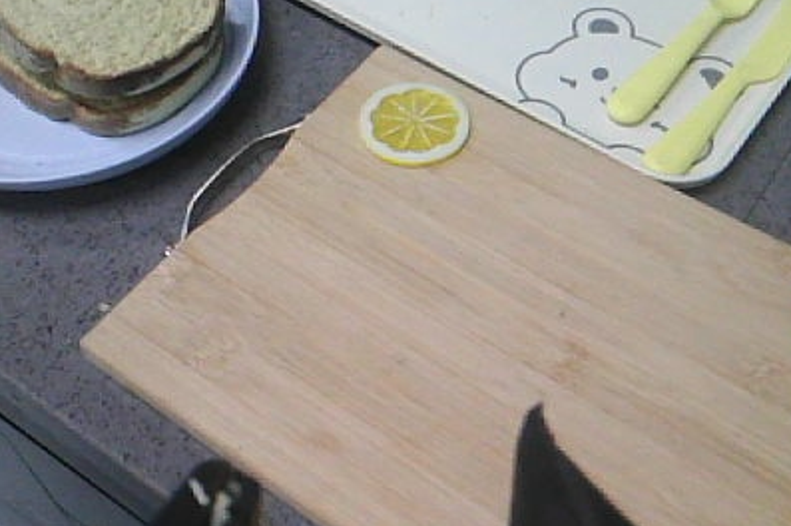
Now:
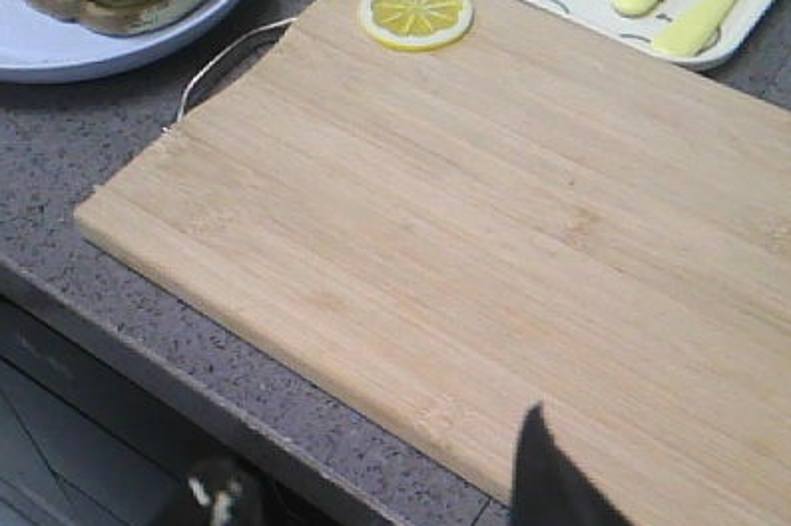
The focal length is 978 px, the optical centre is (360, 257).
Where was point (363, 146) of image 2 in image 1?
[361, 271]
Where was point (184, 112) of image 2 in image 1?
[187, 231]
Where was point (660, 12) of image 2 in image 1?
[654, 120]
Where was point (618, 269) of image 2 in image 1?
[604, 410]
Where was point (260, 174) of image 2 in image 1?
[261, 300]
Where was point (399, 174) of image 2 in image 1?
[395, 302]
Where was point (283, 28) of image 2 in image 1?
[285, 138]
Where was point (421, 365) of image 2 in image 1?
[413, 511]
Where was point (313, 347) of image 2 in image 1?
[311, 490]
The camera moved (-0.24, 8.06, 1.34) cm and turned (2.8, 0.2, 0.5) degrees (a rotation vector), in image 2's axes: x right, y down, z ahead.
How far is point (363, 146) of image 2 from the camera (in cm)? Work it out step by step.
Same point in image 1: (361, 271)
Lens distortion: small
Without the rotation = (361, 271) rotated by (-2.8, -0.2, -0.5) degrees = (358, 319)
Disparity in y = 319 - 146 = 173 px
Pixels from centre = 319 - 257 = 62 px
Depth = (focal length * move down - pixels from centre * move ahead) / disparity = (978 * 8.06 - 62 * 1.34) / 173 = (7882.68 - 83.08) / 173 = 7799.6 / 173 = 45.1 cm
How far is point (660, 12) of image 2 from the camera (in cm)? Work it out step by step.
Same point in image 1: (654, 120)
Lens distortion: small
Without the rotation = (654, 120) rotated by (-2.8, -0.2, -0.5) degrees = (648, 166)
Disparity in y = 166 - 12 = 154 px
Pixels from centre = 166 - 257 = -91 px
Depth = (focal length * move down - pixels from centre * move ahead) / disparity = (978 * 8.06 - (-91) * 1.34) / 154 = (7882.68 - (-121.94)) / 154 = 8004.62 / 154 = 52.0 cm
